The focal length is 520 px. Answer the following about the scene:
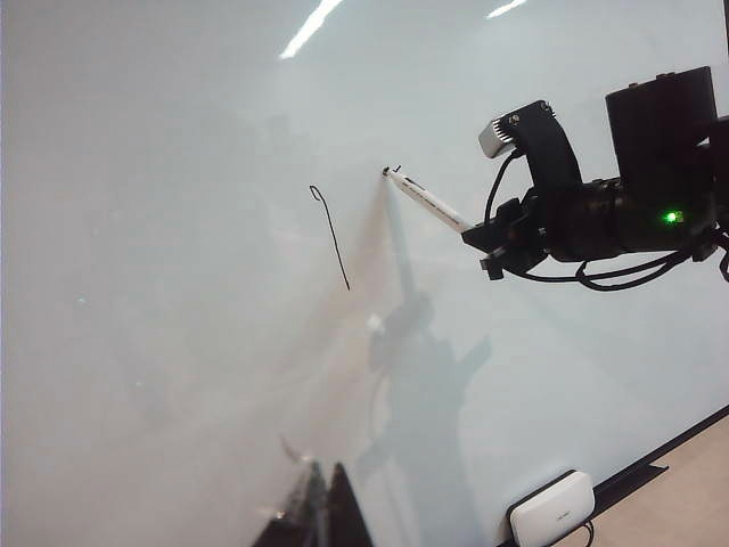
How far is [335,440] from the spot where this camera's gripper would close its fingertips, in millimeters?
497

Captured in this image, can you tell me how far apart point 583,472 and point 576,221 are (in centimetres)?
49.9

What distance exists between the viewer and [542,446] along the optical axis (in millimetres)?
696

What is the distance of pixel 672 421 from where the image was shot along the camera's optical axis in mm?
798

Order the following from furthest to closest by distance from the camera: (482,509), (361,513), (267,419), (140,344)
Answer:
(482,509) → (361,513) → (267,419) → (140,344)

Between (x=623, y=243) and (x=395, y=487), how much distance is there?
0.400 m

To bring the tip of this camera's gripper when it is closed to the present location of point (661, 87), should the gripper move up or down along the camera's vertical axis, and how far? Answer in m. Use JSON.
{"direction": "up", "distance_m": 0.150}

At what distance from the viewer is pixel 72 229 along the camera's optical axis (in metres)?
0.447

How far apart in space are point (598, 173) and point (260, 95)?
0.443 meters

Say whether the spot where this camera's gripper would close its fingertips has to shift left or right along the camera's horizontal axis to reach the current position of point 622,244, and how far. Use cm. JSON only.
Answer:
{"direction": "right", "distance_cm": 17.9}

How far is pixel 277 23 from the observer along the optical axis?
492 mm

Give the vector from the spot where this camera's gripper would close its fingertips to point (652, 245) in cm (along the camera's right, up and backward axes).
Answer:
(19.1, 5.7, -24.5)

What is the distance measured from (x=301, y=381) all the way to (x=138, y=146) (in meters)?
0.275

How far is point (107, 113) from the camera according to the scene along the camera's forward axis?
445mm

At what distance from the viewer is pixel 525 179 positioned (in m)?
0.628

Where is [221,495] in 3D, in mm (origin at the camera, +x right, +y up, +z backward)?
(-155, -223, -526)

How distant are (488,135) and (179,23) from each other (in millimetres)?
289

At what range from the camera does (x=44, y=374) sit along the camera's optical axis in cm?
45.1

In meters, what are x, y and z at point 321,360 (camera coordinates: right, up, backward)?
(-0.056, -0.092, -0.552)

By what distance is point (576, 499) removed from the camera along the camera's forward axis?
27.22 inches

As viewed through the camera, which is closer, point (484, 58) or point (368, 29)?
point (368, 29)

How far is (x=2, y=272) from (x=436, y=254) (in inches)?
16.33

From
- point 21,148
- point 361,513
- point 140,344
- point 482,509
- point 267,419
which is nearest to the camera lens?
point 21,148

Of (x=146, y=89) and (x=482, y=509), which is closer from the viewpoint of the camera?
(x=146, y=89)

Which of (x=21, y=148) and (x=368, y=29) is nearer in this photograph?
(x=21, y=148)

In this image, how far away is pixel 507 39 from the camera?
0.598m

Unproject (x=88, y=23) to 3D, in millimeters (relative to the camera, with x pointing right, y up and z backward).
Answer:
(-238, 209, -430)
